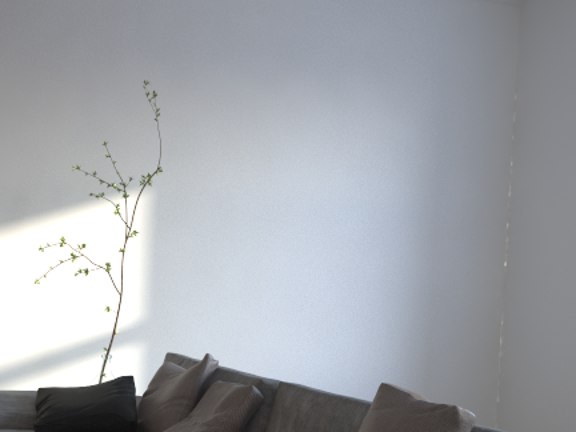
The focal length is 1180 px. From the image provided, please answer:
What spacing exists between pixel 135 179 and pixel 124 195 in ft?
1.59

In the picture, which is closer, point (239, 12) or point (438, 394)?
point (239, 12)

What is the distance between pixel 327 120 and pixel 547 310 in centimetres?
155

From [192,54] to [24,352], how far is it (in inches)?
66.8

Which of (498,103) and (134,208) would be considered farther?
(498,103)

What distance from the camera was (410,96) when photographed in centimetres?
652

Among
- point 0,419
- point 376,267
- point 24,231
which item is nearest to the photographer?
point 0,419

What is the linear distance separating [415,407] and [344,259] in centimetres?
305

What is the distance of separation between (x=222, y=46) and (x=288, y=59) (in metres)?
0.38

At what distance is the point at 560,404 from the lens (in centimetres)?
630

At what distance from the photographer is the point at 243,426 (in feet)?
13.8

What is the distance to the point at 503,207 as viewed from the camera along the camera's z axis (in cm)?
679

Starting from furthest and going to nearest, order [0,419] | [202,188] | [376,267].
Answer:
1. [376,267]
2. [202,188]
3. [0,419]

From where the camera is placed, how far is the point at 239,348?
6.02 meters

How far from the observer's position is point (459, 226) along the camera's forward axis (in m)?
6.65

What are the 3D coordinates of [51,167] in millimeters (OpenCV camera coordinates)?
(-1125, -234, 5574)

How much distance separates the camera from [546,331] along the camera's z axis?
6.45 m

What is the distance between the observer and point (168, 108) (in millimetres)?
5860

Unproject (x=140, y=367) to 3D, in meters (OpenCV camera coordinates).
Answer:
(-0.72, 0.75, 5.76)

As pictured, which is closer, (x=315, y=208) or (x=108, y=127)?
(x=108, y=127)

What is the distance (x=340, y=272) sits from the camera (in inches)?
248

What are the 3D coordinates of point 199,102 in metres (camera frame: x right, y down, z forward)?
(-0.44, -0.57, 5.94)

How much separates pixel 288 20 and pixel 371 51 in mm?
507
